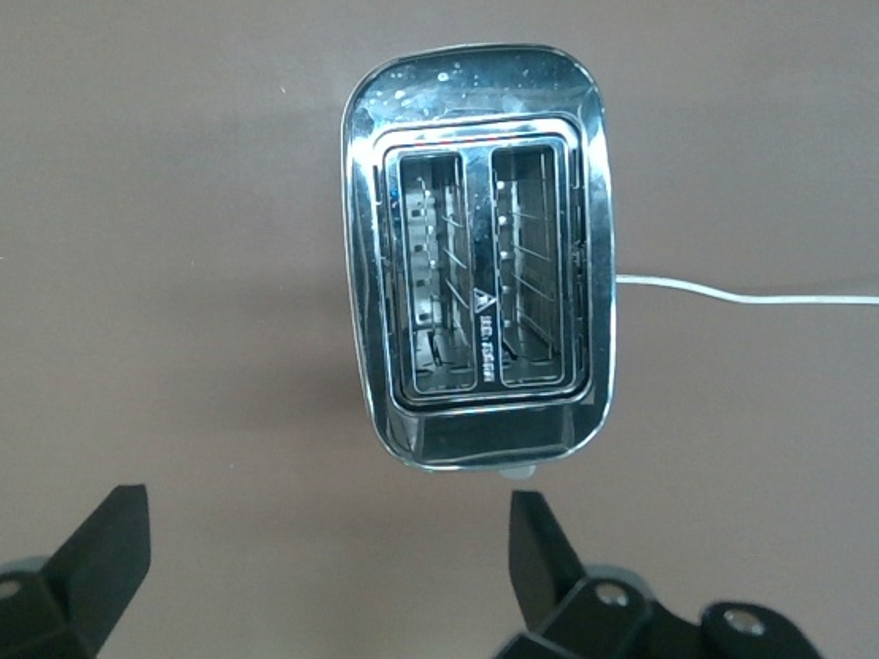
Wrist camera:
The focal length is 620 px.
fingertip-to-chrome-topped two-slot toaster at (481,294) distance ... 21.5 cm
